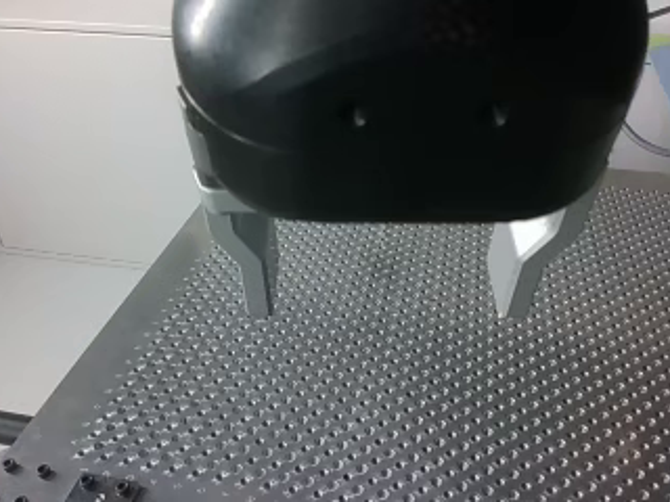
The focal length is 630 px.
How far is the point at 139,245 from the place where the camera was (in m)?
2.00

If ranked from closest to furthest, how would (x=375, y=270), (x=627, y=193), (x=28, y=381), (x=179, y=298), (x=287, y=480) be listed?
(x=287, y=480) → (x=179, y=298) → (x=375, y=270) → (x=627, y=193) → (x=28, y=381)

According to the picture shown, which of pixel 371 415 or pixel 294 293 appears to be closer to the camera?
pixel 371 415

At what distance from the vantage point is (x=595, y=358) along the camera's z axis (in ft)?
2.04

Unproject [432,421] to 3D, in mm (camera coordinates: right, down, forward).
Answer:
(86, 151, 556)

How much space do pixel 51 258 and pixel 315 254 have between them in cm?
162.9

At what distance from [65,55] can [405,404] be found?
1527 millimetres

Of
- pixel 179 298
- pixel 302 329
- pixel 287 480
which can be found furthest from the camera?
pixel 179 298

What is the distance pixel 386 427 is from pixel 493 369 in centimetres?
13.0

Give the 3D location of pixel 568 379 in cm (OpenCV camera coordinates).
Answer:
(22.1, 12.2, 59.9)

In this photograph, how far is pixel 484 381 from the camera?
23.46 inches

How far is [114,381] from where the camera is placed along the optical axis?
1.954ft

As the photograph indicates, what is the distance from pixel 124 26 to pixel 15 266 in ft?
3.01

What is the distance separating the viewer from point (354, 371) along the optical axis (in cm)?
60.8

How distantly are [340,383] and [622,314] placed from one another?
32.0cm

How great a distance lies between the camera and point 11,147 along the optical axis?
6.255 feet

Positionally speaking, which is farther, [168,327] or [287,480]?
[168,327]

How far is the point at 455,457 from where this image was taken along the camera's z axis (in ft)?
1.72

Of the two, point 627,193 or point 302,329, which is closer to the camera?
point 302,329

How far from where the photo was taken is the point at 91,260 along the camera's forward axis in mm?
2078

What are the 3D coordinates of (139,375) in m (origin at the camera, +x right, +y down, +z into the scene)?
(-0.185, 0.118, 0.601)

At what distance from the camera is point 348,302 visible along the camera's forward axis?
0.70 m

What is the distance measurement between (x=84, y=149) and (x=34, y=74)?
23.2 centimetres
